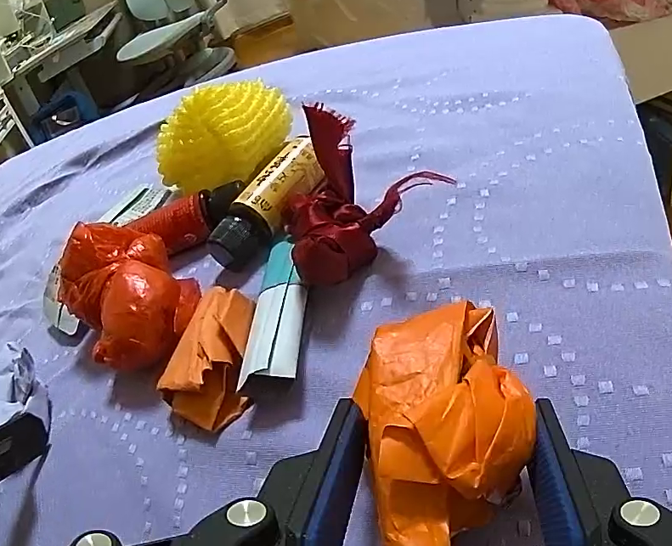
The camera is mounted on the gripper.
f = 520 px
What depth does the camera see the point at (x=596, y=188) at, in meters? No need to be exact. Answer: ~0.18 m
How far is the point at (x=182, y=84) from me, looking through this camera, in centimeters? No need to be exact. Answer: ~234 cm
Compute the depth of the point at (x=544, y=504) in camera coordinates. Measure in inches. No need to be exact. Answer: ~3 in
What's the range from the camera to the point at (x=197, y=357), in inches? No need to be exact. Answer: ~7 in
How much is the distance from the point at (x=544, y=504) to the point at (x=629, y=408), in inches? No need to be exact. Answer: ~2 in
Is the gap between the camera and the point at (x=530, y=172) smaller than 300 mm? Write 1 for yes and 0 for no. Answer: 1
